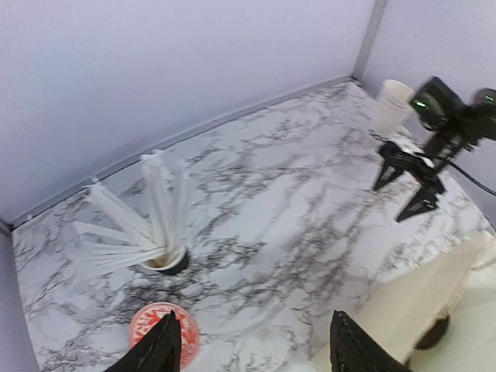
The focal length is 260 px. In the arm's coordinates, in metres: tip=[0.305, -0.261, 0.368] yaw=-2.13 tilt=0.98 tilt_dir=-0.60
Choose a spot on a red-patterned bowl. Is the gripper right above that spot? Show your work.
Red-patterned bowl: pixel (152, 313)
Spot straight below the gripper: (243, 334)
Gap right in the image ~ -0.151 m
Gap up in the image ~ 0.026 m
Image right, in the arm's axes = (cos(yaw), sin(yaw)) = (cos(-2.13), sin(-2.13)) = (-0.531, -0.848)
Image up, in the arm's axes = (-sin(yaw), cos(yaw)) = (0.848, -0.531)
Move = gap right * image right + gap up * image up = -0.151 * (-0.531, -0.848) + 0.026 * (0.848, -0.531) = (0.102, 0.114) m
Target = tip + move = (0.305, -0.261) + (0.102, 0.114) = (0.407, -0.147) m
Distance to move = sqrt(0.102**2 + 0.114**2) = 0.153 m
Lined up (within 0.02 m)? 0.153 >= 0.02, so no
